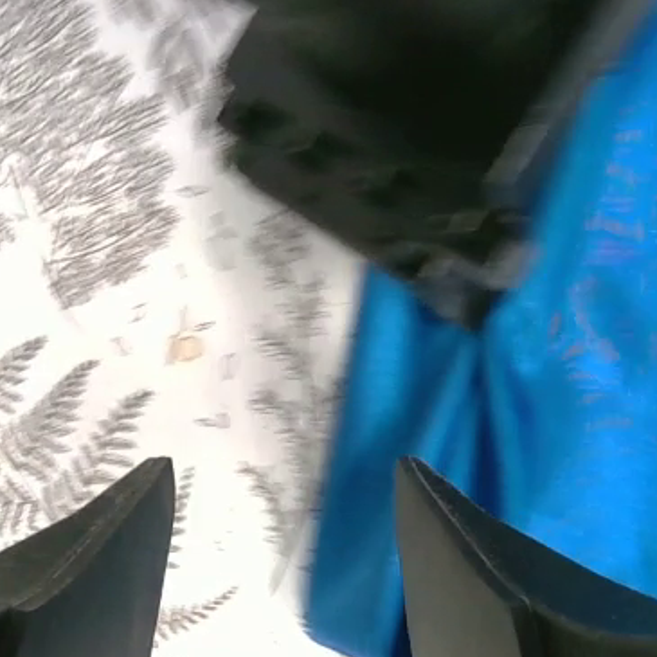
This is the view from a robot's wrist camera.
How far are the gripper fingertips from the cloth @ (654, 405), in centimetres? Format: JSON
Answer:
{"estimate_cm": 15.0}
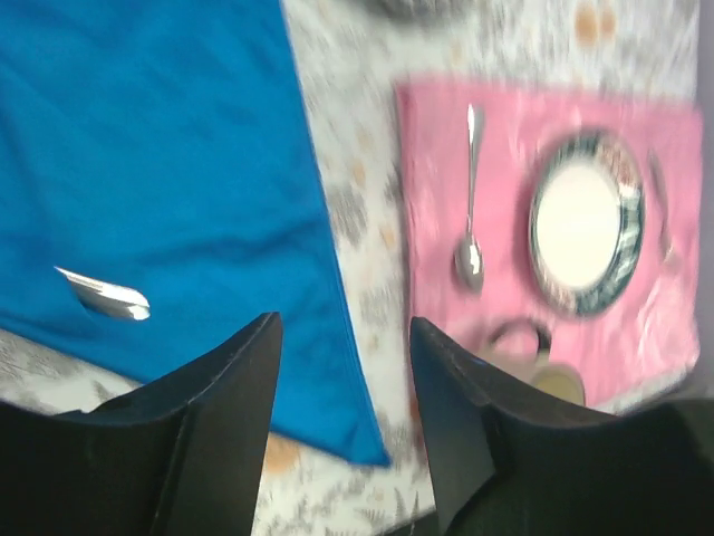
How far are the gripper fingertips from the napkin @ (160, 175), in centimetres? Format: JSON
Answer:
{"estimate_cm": 19.3}
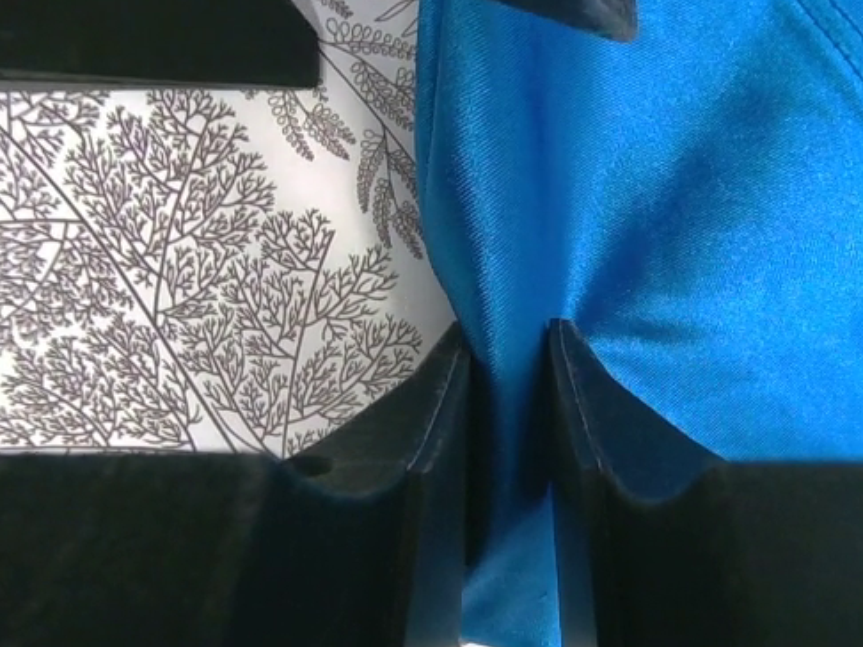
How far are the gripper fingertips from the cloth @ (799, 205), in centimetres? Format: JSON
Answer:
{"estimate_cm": 6.8}
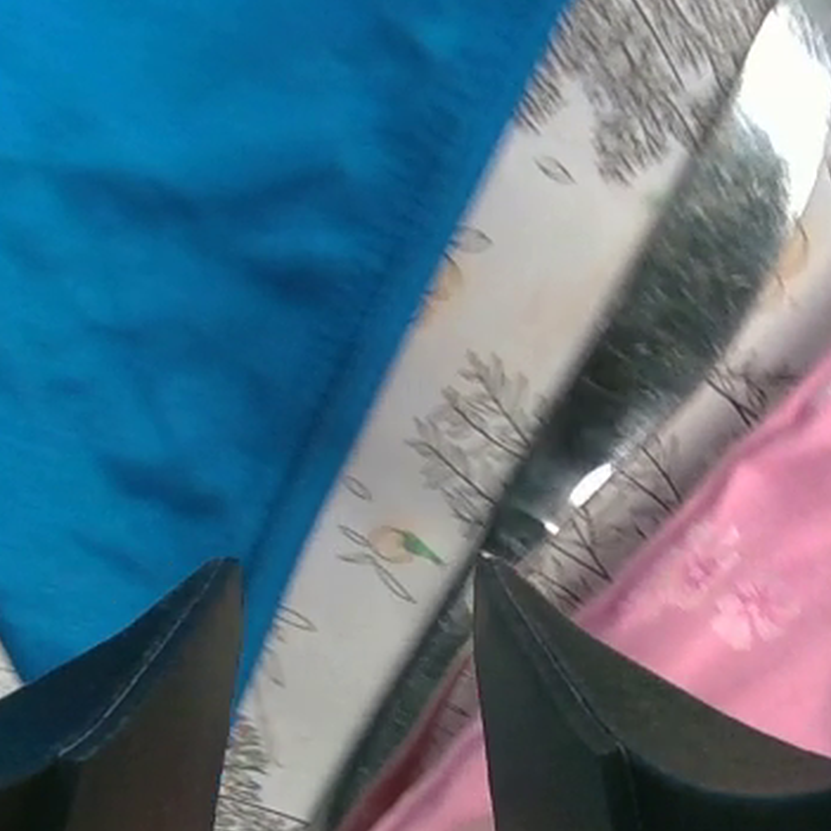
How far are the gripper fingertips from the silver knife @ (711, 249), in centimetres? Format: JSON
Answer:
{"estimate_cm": 8.6}
